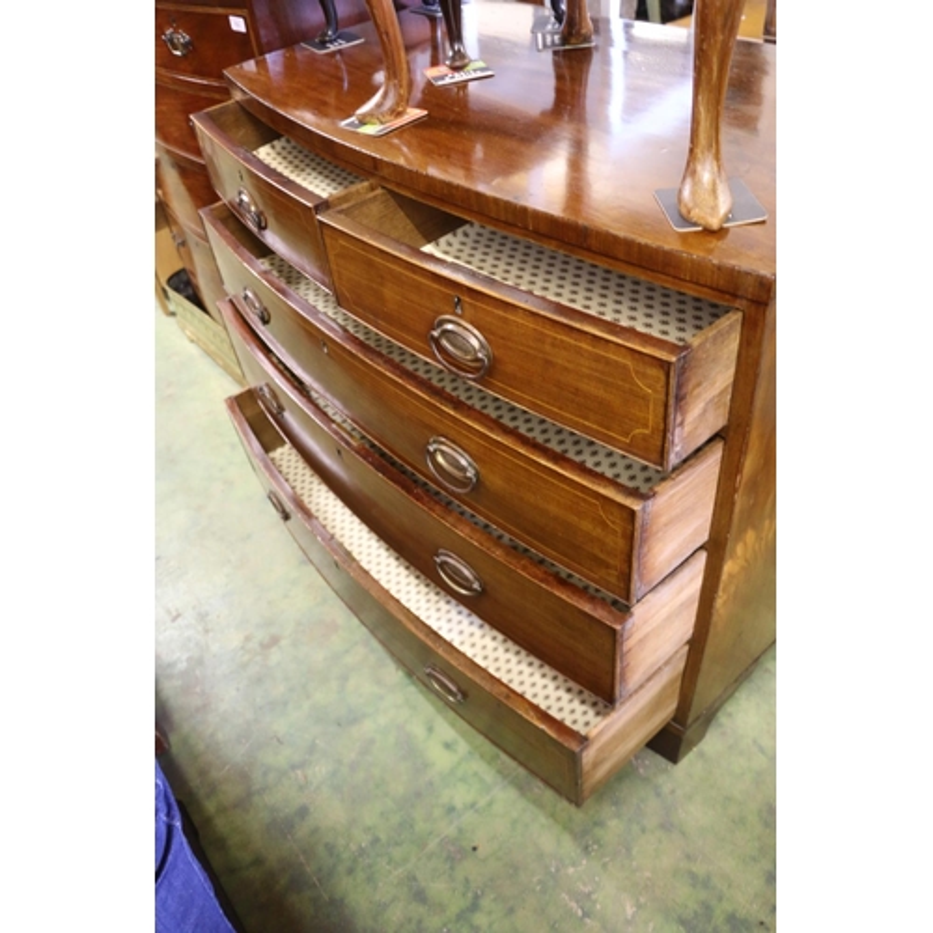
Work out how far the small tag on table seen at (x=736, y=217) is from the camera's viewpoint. 113.3 centimetres.
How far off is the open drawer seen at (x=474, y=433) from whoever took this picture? 134.4 centimetres.
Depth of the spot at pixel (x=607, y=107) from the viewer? 138.1 centimetres.
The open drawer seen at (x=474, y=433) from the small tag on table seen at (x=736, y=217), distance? 41.4 centimetres.
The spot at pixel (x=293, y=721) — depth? 201.3 centimetres.
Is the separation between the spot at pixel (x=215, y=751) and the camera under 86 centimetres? Nope.
